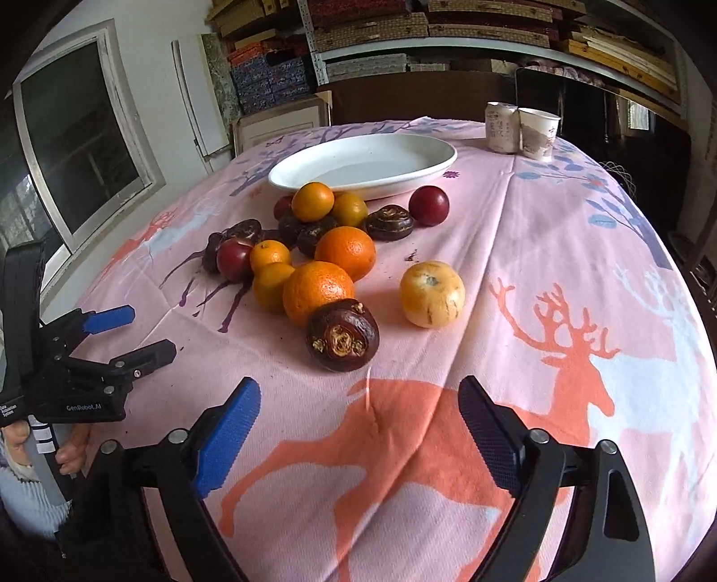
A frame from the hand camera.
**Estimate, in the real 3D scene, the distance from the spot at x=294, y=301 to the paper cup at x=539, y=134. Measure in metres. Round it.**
Estimated: 0.45 metres.

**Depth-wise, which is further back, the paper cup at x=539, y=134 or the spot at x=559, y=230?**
The paper cup at x=539, y=134 is further away.

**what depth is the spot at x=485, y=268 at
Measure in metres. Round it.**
0.20 metres, roughly.

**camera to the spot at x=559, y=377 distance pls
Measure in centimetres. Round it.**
The depth is 13 centimetres.

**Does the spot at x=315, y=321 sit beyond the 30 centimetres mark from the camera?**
no

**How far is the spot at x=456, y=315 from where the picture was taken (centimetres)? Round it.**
Somewhere near 16 centimetres.

